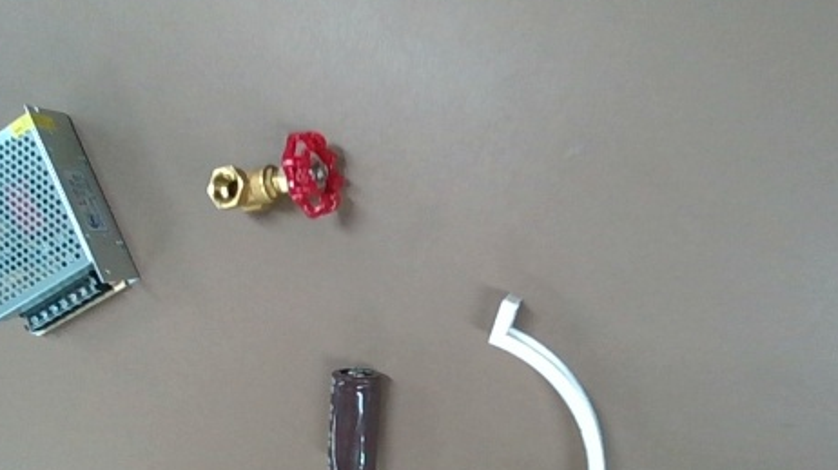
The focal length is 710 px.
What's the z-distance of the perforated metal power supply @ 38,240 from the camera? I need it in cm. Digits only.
46

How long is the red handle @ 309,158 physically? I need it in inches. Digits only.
2

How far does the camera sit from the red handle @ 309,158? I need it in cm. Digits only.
40

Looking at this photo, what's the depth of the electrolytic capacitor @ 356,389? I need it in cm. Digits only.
42

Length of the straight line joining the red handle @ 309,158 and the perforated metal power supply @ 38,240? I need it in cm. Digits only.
20

